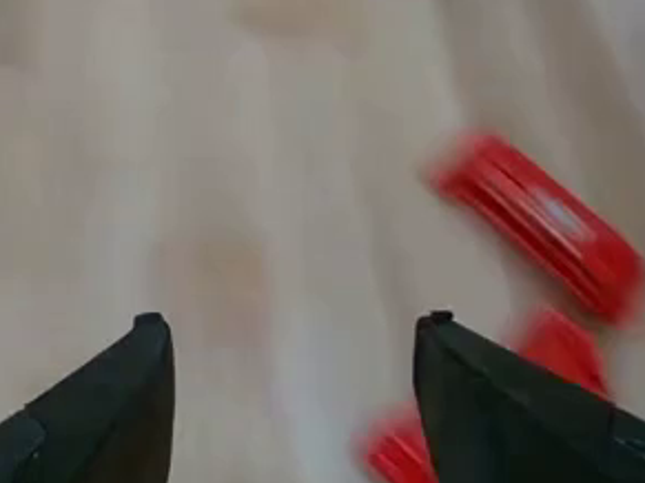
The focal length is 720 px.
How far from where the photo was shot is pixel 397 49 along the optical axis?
315 millimetres

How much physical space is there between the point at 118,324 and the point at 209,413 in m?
0.044

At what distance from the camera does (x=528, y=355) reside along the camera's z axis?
25.9cm

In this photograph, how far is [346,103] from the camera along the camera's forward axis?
0.299 meters

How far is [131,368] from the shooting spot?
8.4 cm

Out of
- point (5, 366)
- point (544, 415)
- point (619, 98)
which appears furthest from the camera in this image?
point (619, 98)

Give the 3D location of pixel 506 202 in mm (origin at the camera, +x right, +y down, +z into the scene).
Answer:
(67, -15, 279)

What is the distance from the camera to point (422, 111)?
30.4cm

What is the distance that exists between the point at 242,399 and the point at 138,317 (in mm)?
46

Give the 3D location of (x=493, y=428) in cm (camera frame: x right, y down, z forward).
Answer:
(1.9, 2.1, 8.4)

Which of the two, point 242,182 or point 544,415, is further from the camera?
point 242,182

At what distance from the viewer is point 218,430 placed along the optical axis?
0.239 metres

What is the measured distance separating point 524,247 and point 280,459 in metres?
0.119

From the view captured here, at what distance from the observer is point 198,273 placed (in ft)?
0.848

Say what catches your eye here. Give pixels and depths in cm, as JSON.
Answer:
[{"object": "red candies", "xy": [537, 227], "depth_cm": 27.6}]

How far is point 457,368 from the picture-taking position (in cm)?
9.2

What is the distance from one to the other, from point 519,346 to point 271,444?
0.095 metres

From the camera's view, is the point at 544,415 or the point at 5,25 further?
the point at 5,25
